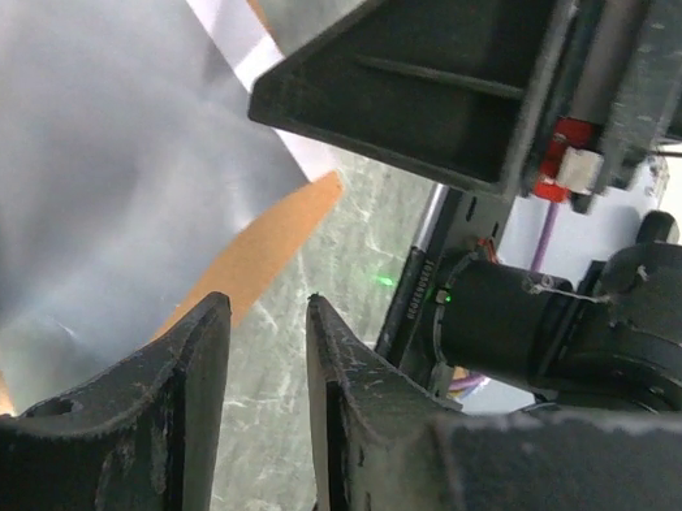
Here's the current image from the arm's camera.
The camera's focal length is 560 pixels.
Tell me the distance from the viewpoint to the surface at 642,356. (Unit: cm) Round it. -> 24 cm.
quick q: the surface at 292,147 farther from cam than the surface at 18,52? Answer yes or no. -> Yes.
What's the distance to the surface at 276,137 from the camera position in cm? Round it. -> 21 cm.
